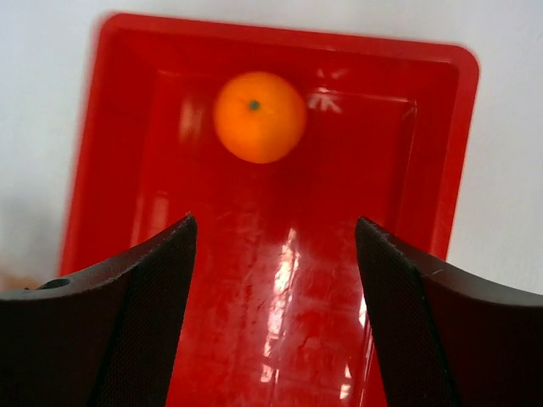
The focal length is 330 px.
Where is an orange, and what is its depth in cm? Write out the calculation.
Position in the image: (259, 114)
Opposite edges: (214, 117), (305, 117)
Size in pixels = 305 − 214 = 91 px
Real size ≈ 7.4 cm
Distance from the camera = focal length × real size ÷ size in pixels = 330 × 7.4 ÷ 91 = 26.8 cm
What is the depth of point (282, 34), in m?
0.237
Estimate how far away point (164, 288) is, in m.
0.102
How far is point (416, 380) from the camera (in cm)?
8.5
